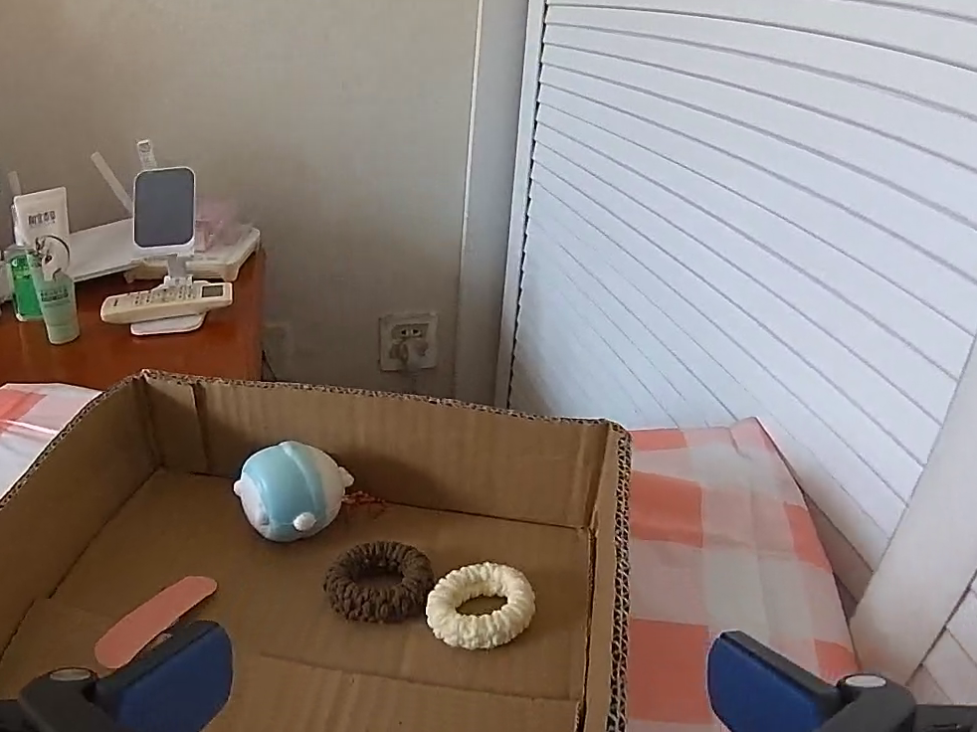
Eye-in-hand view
How wide is the brown scrunchie near x=361, y=603 from the gripper's point of view in millimeters? Digits only.

47

How wide is the cream scrunchie near x=478, y=580 from the gripper's point of view in millimeters? Digits only.

45

How much distance lies between the brown scrunchie near x=361, y=603 and the cardboard box near x=345, y=724, point to point in millimeters? Digits only.

55

